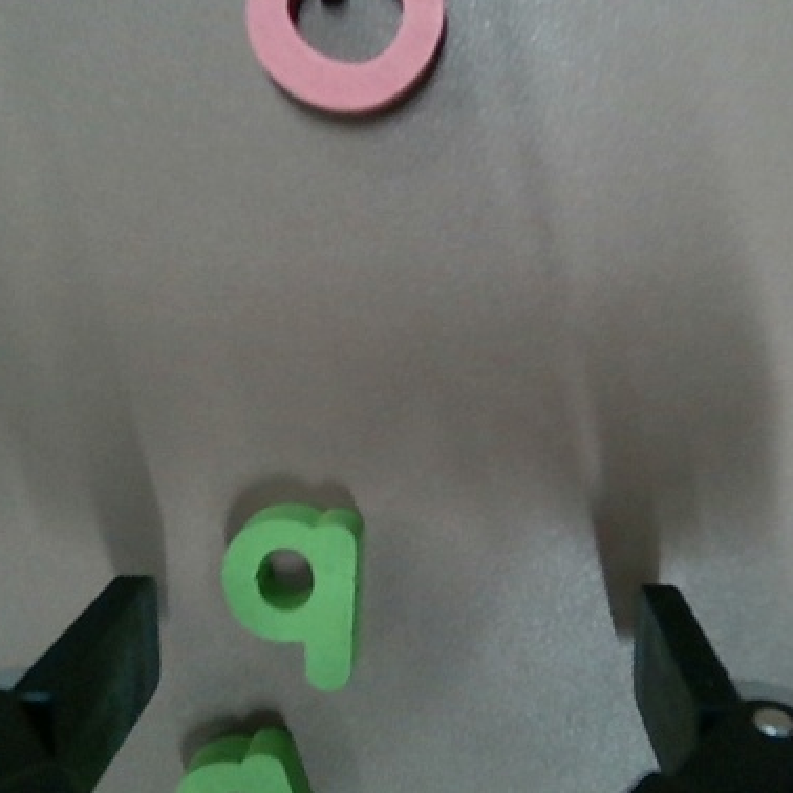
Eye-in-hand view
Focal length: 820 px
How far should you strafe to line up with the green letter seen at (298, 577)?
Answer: 0.018 metres to the left
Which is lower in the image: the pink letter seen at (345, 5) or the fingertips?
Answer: the fingertips
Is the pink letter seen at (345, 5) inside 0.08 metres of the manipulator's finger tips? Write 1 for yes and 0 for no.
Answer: 0
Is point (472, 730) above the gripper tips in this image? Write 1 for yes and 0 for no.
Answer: 0
